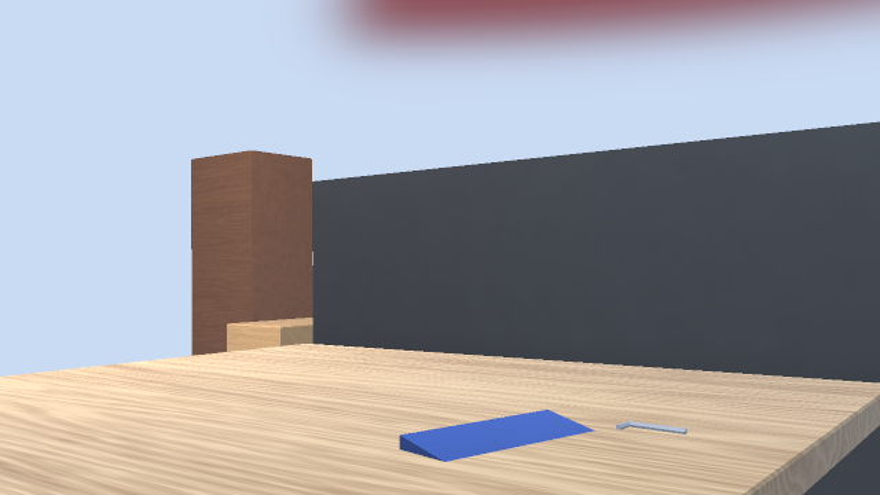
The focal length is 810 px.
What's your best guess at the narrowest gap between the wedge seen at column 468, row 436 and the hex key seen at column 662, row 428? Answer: 2 centimetres
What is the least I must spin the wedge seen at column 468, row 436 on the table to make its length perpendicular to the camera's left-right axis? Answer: 51°
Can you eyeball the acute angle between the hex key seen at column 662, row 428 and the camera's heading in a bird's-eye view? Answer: 48°
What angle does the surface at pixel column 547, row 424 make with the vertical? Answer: 78°
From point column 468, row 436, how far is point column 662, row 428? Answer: 16 centimetres
